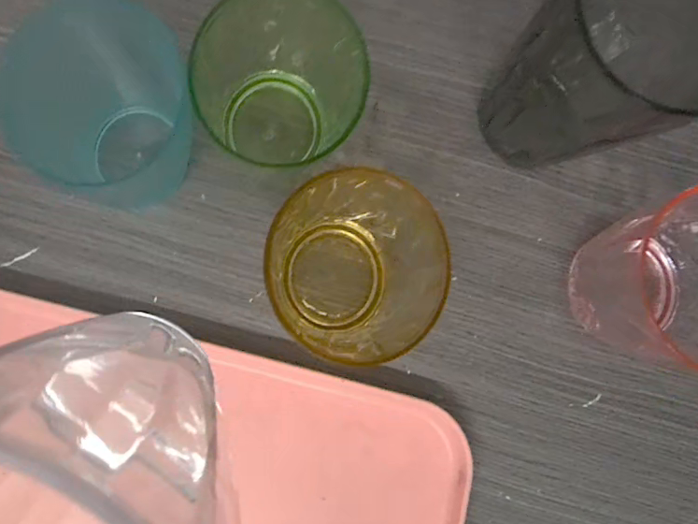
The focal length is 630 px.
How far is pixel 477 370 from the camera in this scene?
380mm

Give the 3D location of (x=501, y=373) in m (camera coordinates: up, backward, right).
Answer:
(-0.061, -0.382, 0.085)

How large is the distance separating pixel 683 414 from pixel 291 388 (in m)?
0.229

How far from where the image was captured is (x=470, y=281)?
0.383m

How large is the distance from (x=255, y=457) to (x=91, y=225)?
0.520 feet

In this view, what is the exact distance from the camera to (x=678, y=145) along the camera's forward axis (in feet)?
1.348

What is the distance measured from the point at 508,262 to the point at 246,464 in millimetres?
189

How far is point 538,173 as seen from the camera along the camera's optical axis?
39.6 centimetres

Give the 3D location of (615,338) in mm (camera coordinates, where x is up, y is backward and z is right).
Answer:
(-38, -363, 140)

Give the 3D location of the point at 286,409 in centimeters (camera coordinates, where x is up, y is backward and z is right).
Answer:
(-7.9, -36.1, -3.8)

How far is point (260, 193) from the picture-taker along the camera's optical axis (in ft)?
1.214

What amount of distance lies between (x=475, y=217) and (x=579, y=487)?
0.514 ft

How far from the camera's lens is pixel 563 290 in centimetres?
39.1

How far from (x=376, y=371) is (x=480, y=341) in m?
0.064

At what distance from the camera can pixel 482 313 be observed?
0.383 m

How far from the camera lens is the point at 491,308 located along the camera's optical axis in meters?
0.384

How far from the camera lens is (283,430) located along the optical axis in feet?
1.180
